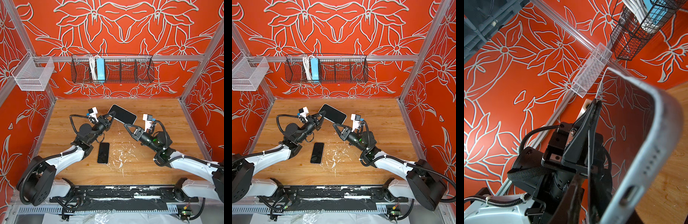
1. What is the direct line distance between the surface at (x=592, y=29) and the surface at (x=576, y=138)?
Taking depth into account, the surface at (x=592, y=29) and the surface at (x=576, y=138) are 698mm apart.
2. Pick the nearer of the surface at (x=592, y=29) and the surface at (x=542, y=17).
The surface at (x=592, y=29) and the surface at (x=542, y=17) differ in depth, and the closer of them is the surface at (x=592, y=29).
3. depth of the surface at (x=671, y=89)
The picture puts the surface at (x=671, y=89) at a depth of 577mm.
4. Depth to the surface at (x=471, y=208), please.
The surface at (x=471, y=208) has a depth from the camera of 322mm.
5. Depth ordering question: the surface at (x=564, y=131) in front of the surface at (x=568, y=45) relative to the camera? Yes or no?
Yes
